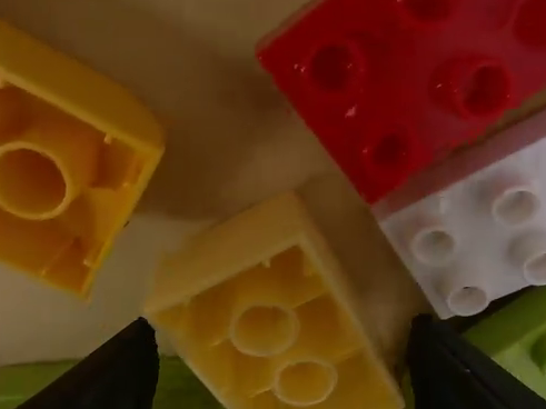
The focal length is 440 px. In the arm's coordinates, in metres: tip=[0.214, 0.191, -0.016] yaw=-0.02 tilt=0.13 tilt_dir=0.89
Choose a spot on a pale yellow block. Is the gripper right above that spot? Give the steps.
Pale yellow block: pixel (299, 352)
Where the gripper would land: (284, 341)
Error right in the image: about 0.003 m
Error up in the image: about 0.002 m
Image right, in the arm's axes = (cos(yaw), sin(yaw)) = (cos(-0.02), sin(-0.02)) = (1.000, -0.020)
Image up, in the arm's axes = (-sin(yaw), cos(yaw)) = (0.020, 1.000)
Move = error right * image right + error up * image up = 0.003 * (1.000, -0.020) + 0.002 * (0.020, 1.000) = (0.003, 0.002) m
New position = tip + move = (0.214, 0.191) + (0.003, 0.002) = (0.217, 0.193) m
Distance to move = sqrt(0.003^2 + 0.002^2) = 0.004 m
Lined up (within 0.02 m)? 0.004 < 0.02, so yes
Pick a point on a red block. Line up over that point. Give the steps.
Red block: pixel (406, 59)
Where the gripper would land: (284, 341)
Error right in the image: about 0.020 m
Error up in the image: about 0.059 m
Image right, in the arm's axes = (cos(yaw), sin(yaw)) = (cos(-0.02), sin(-0.02)) = (1.000, -0.020)
Image up, in the arm's axes = (-sin(yaw), cos(yaw)) = (0.020, 1.000)
Move = error right * image right + error up * image up = 0.020 * (1.000, -0.020) + 0.059 * (0.020, 1.000) = (0.021, 0.059) m
New position = tip + move = (0.214, 0.191) + (0.021, 0.059) = (0.235, 0.250) m
Distance to move = sqrt(0.021^2 + 0.059^2) = 0.063 m
Lined up before the move (within 0.02 m)? 0.063 >= 0.02, so no
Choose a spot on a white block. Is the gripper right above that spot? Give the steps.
White block: pixel (517, 203)
Where the gripper would land: (284, 341)
Error right in the image: about 0.046 m
Error up in the image: about 0.031 m
Image right, in the arm's axes = (cos(yaw), sin(yaw)) = (cos(-0.02), sin(-0.02)) = (1.000, -0.020)
Image up, in the arm's axes = (-sin(yaw), cos(yaw)) = (0.020, 1.000)
Move = error right * image right + error up * image up = 0.046 * (1.000, -0.020) + 0.031 * (0.020, 1.000) = (0.047, 0.030) m
New position = tip + move = (0.214, 0.191) + (0.047, 0.030) = (0.261, 0.221) m
Distance to move = sqrt(0.047^2 + 0.030^2) = 0.056 m
Lined up (within 0.02 m)? 0.056 >= 0.02, so no
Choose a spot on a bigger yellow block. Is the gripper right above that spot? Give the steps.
Bigger yellow block: pixel (29, 153)
Where the gripper would land: (284, 341)
Error right in the image: about -0.043 m
Error up in the image: about 0.045 m
Image right, in the arm's axes = (cos(yaw), sin(yaw)) = (cos(-0.02), sin(-0.02)) = (1.000, -0.020)
Image up, in the arm's axes = (-sin(yaw), cos(yaw)) = (0.020, 1.000)
Move = error right * image right + error up * image up = -0.043 * (1.000, -0.020) + 0.045 * (0.020, 1.000) = (-0.042, 0.046) m
New position = tip + move = (0.214, 0.191) + (-0.042, 0.046) = (0.172, 0.237) m
Distance to move = sqrt((-0.042)^2 + 0.046^2) = 0.062 m
Lined up (within 0.02 m)? 0.062 >= 0.02, so no
